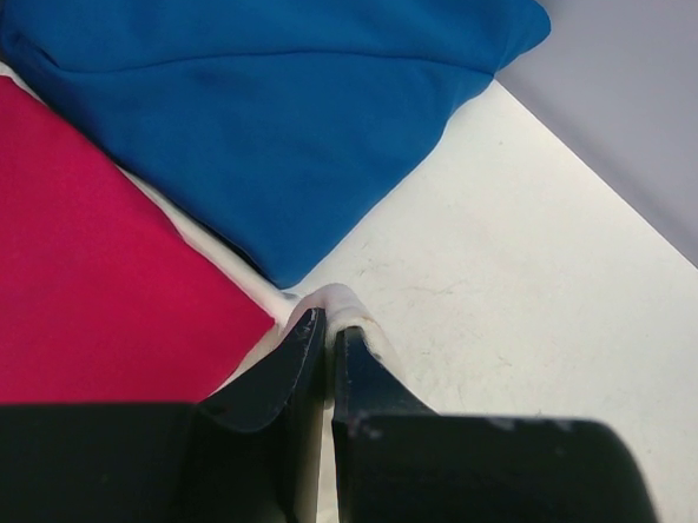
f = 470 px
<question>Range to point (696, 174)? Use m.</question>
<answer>0.449 metres</answer>
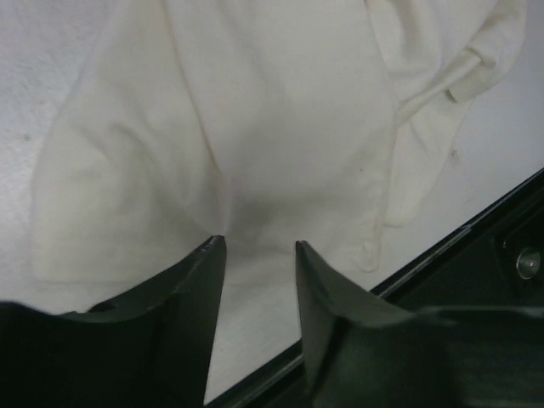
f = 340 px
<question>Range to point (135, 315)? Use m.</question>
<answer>0.064 metres</answer>
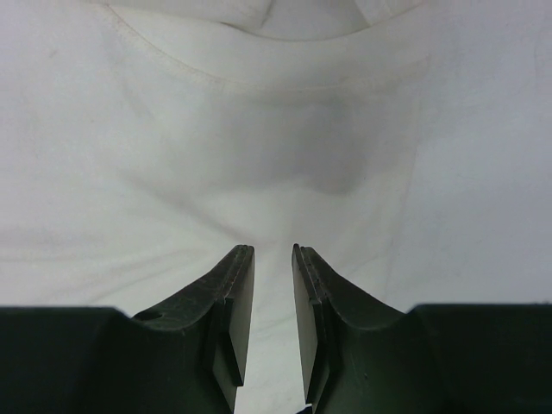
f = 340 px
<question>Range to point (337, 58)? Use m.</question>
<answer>0.160 metres</answer>
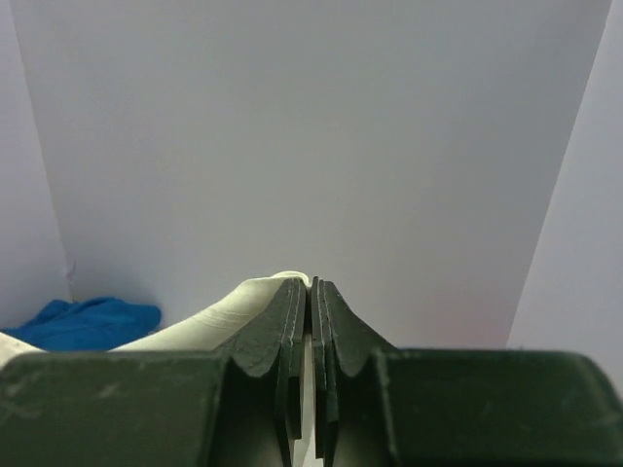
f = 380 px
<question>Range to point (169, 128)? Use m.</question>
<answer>0.876 metres</answer>
